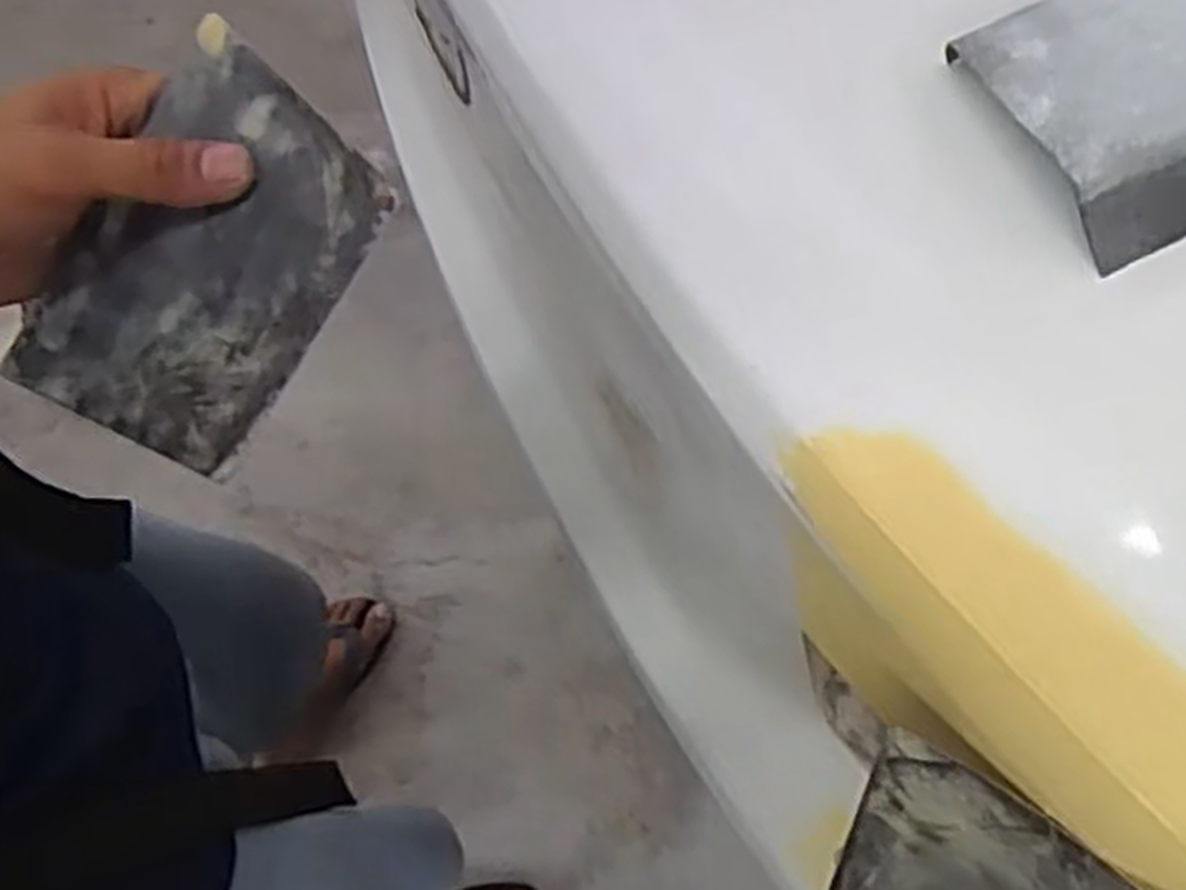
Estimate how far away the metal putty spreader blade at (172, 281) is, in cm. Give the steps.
Endpoints: (300, 93), (97, 425)
Real size ≈ 13.2 cm
Size in pixels = √((300 − 97)² + (425 − 93)²) = 389 px
Focal length ≈ 1180 px
Distance = focal length × real size ÷ size in pixels = 1180 × 13.2 ÷ 389 = 40.0 cm
